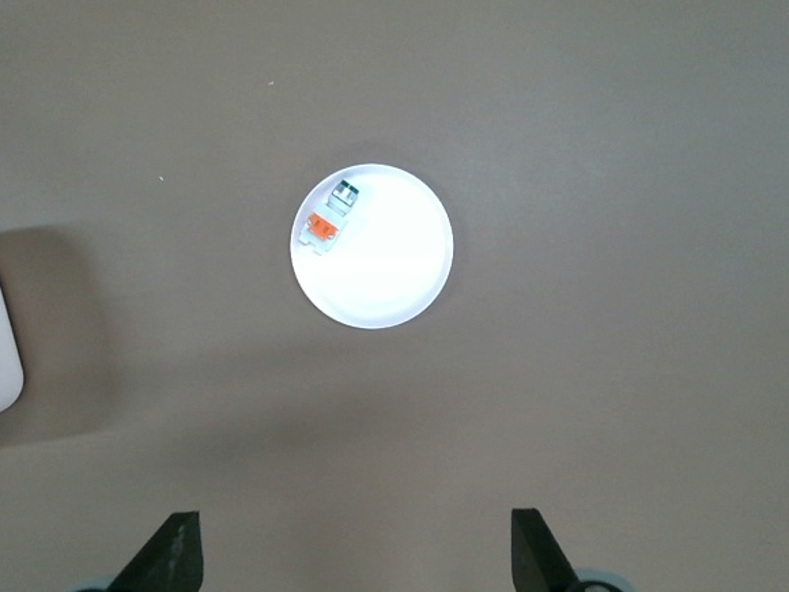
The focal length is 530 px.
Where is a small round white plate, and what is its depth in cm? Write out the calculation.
Location: (385, 268)
Opposite edges: (371, 165), (371, 328)
Apparent size = 328 - 165 = 163 px
Physical size ≈ 18.4 cm
Depth = focal length * physical size / apparent size = 530 * 18.4 / 163 = 59.8 cm
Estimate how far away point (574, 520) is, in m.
0.654
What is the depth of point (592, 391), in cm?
63.0
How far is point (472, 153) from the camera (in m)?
0.594
